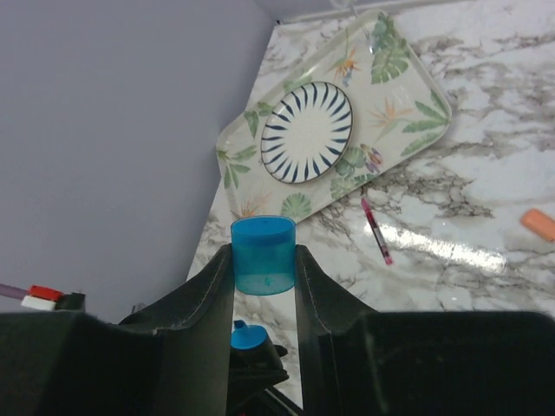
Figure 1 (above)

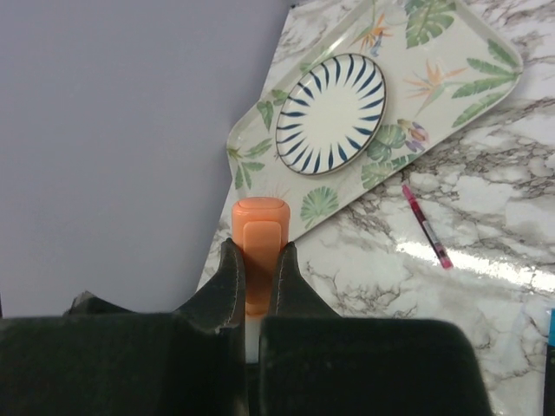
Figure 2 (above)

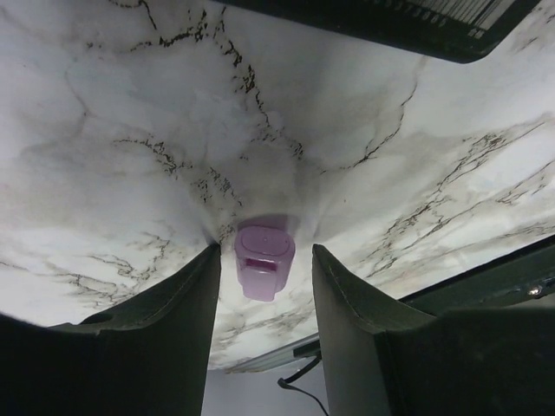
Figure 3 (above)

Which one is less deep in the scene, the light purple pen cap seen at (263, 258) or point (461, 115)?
point (461, 115)

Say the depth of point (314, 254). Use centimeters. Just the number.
13.5

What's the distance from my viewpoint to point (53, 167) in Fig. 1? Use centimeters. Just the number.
56.6

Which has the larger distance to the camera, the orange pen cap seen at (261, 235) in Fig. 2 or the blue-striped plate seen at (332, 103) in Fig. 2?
blue-striped plate

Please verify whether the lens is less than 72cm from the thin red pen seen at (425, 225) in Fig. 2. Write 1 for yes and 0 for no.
1

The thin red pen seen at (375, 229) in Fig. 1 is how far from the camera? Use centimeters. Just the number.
53.4

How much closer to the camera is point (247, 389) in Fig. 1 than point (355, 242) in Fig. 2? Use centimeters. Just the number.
18.9

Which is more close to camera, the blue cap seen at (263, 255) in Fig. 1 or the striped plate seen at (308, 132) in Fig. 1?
blue cap

